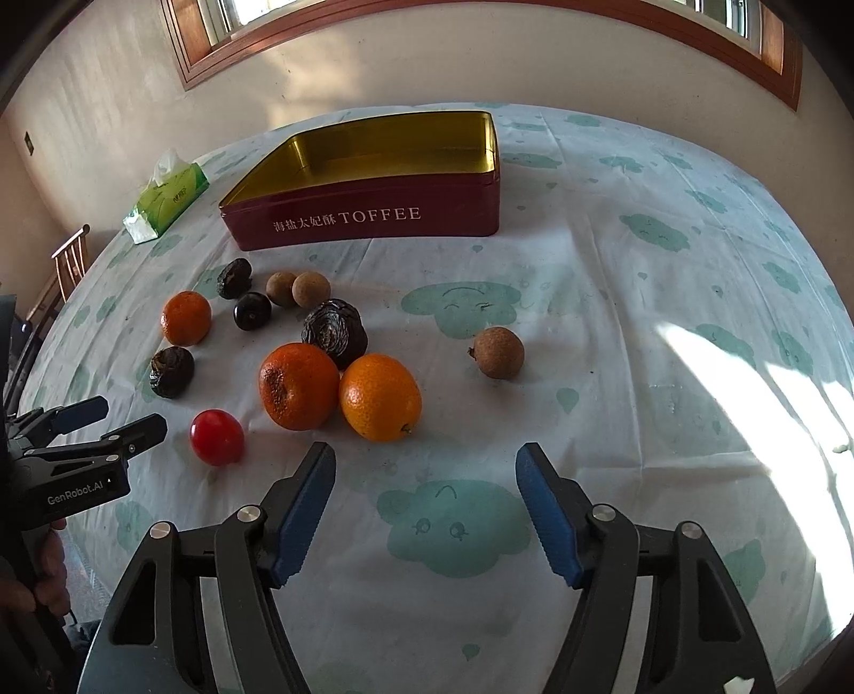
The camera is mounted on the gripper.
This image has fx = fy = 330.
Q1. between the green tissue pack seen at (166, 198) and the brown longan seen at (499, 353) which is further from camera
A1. The farther one is the green tissue pack.

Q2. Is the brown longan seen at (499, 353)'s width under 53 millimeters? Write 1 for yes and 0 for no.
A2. 1

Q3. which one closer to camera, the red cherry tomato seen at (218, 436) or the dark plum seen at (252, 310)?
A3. The red cherry tomato, it seems.

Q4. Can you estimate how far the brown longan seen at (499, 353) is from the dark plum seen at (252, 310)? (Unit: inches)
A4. Roughly 6.0 inches in a straight line.

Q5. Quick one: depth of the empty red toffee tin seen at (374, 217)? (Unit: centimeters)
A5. It's roughly 21.7 centimeters from the lens.

